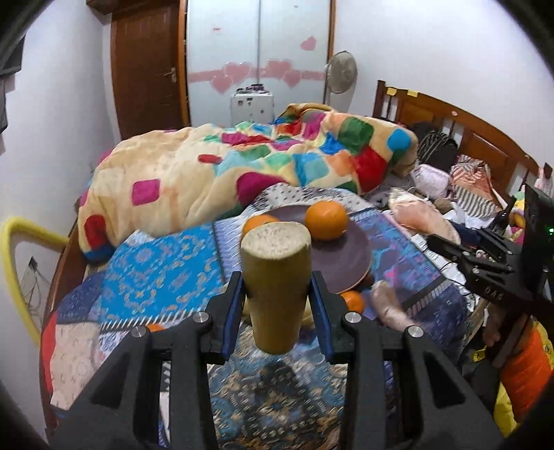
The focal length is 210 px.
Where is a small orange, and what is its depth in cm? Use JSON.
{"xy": [325, 217], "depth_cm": 30.5}
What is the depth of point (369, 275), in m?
0.268
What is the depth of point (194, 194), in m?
0.532
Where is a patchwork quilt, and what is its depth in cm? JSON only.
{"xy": [162, 183], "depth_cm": 53.0}
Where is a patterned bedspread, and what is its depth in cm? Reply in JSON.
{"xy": [268, 400], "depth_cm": 15.5}
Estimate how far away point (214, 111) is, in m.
1.804
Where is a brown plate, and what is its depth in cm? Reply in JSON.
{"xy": [343, 260], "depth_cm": 30.1}
